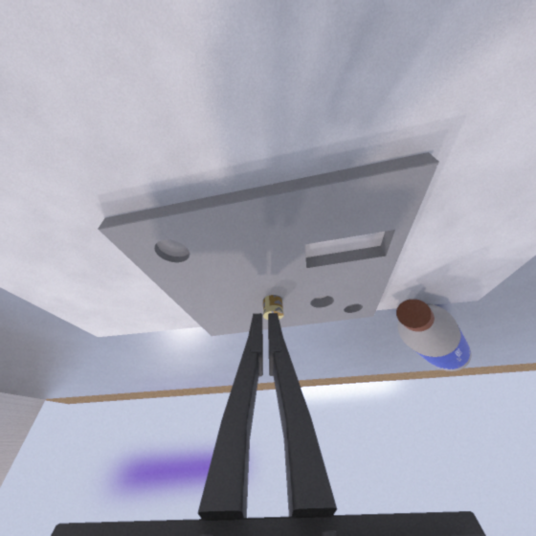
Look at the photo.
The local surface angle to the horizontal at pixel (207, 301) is 0°.
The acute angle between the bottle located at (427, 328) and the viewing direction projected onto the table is 40°.
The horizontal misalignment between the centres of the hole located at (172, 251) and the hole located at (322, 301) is 15cm.
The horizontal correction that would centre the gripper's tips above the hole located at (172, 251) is 7cm.
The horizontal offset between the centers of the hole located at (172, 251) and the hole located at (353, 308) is 19cm.
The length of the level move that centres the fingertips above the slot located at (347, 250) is 7cm.
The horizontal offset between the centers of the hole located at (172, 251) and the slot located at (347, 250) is 13cm.
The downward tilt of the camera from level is 39°.
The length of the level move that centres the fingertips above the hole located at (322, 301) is 9cm.
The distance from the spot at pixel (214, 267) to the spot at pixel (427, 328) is 21cm.
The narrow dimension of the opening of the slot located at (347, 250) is 3cm.
